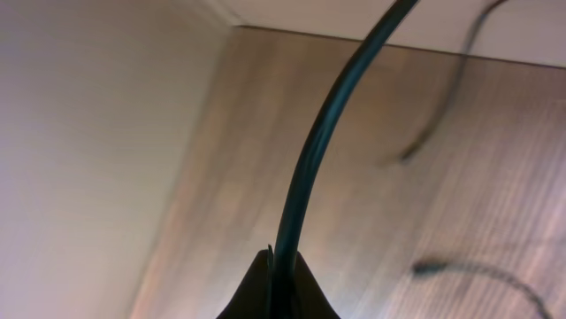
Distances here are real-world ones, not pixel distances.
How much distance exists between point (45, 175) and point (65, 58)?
0.633ft

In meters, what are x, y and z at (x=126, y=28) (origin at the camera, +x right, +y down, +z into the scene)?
(-0.259, -0.218, 0.478)

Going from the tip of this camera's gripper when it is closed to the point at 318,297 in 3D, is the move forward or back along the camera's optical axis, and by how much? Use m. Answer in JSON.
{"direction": "back", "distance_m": 0.032}

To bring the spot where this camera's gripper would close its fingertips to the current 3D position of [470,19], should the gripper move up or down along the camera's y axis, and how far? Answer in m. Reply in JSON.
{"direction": "up", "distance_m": 0.189}

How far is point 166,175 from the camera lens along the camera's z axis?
64.8 cm

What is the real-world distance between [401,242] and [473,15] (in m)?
0.293

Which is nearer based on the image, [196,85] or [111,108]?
[111,108]

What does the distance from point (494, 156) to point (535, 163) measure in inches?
1.59

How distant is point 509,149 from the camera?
35.8 cm

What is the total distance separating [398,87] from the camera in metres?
0.441

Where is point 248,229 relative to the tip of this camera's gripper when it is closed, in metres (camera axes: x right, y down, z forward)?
(-0.059, 0.099, 0.455)

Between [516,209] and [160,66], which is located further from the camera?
[160,66]

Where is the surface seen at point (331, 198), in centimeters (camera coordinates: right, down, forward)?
(8.4, 6.4, 47.2)

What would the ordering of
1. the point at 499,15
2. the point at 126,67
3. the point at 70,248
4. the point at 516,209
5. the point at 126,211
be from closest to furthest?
the point at 499,15 → the point at 516,209 → the point at 126,67 → the point at 70,248 → the point at 126,211

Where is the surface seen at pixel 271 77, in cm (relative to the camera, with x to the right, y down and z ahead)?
(-1.8, -16.2, 57.3)

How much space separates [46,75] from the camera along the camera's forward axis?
420mm

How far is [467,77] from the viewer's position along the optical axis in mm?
393

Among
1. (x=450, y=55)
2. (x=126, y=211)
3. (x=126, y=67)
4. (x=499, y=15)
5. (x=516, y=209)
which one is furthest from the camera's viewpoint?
(x=126, y=211)

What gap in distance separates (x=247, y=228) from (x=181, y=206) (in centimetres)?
19.4

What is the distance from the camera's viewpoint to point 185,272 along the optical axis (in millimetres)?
621

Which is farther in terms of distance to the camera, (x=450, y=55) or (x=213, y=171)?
(x=213, y=171)

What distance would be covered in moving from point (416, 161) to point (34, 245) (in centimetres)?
64.1

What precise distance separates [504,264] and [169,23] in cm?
63.8

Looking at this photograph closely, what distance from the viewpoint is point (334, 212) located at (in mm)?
466

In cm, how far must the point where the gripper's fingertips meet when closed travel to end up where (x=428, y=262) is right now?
37.1

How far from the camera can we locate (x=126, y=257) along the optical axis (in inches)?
25.29

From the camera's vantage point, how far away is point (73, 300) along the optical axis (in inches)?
22.83
